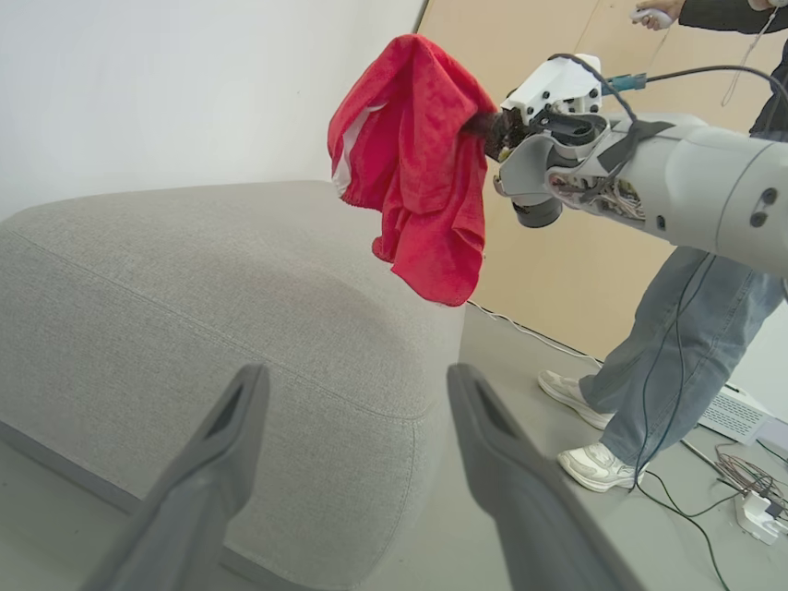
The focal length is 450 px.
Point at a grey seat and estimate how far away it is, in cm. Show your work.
Position in the image: (135, 291)
Endpoints: (2, 223), (436, 461)
Size in the image = √((436 - 2)² + (461 - 223)²) = 495 px
Physical size ≈ 51.5 cm
Distance = focal length · physical size / size in the image = 450 · 51.5 / 495 = 46.8 cm
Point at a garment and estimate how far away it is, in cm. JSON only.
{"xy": [734, 300], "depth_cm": 88.8}
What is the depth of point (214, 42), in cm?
70.6
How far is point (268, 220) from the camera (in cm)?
67.1
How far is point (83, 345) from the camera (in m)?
0.44
